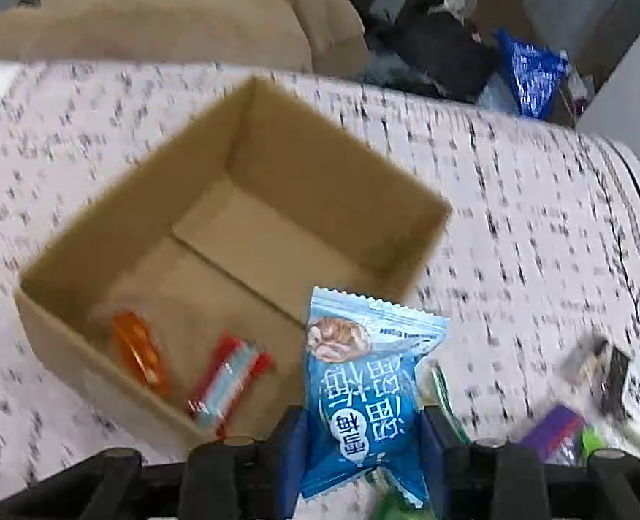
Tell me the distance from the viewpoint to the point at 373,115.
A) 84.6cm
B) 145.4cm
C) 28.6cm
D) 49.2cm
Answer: D) 49.2cm
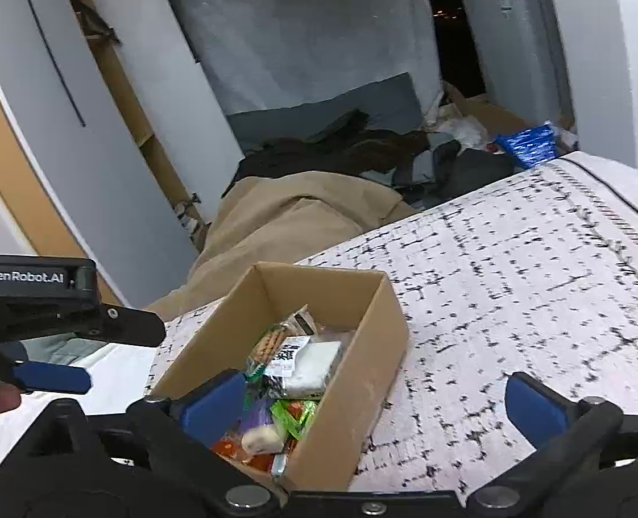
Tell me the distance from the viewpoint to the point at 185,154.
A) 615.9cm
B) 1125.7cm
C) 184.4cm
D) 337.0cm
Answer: C) 184.4cm
